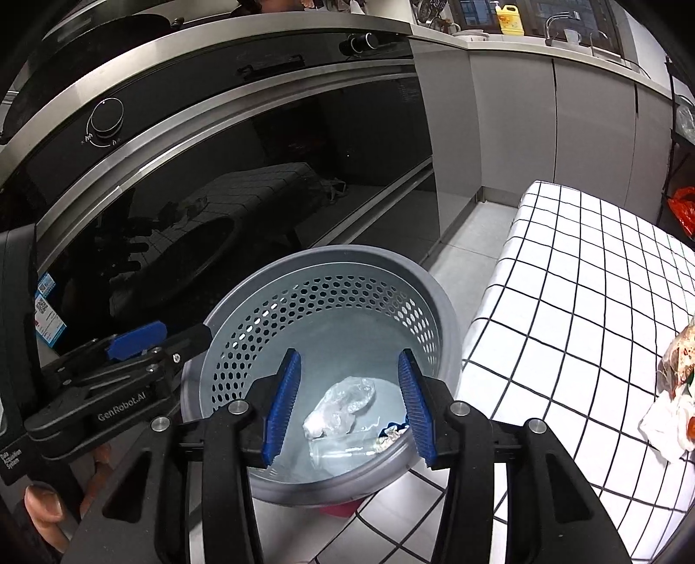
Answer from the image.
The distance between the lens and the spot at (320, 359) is 415 mm.
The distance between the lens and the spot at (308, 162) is 391 mm.
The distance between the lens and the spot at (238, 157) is 305 mm.
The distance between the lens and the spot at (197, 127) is 245 mm.
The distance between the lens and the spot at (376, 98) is 436 mm.
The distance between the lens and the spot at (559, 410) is 138 mm.
